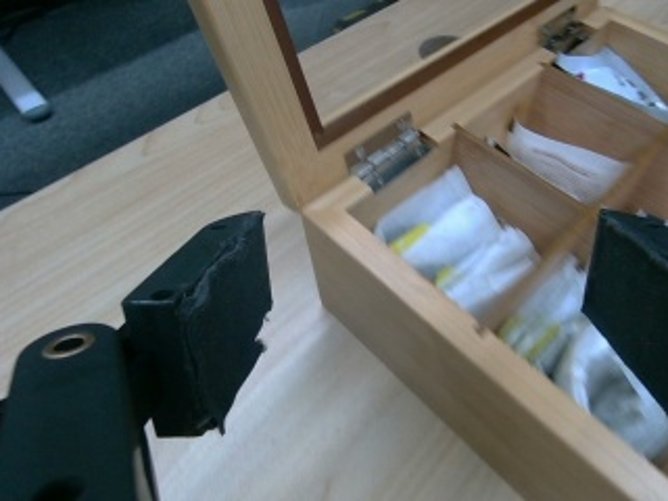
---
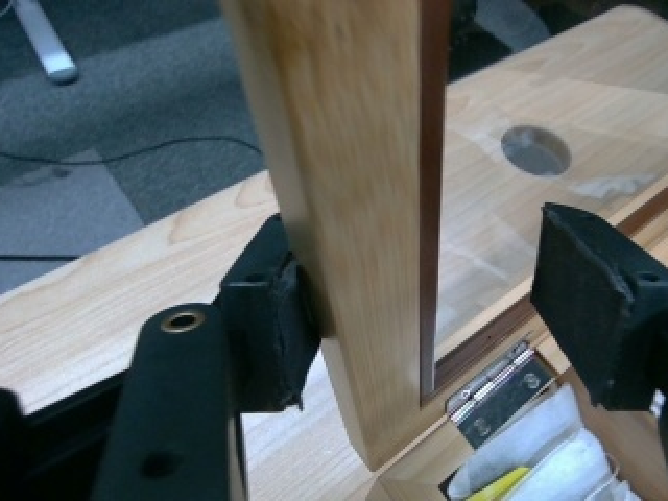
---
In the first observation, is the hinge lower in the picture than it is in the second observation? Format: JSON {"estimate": "no"}
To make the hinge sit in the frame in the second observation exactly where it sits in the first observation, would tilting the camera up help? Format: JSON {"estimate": "no"}
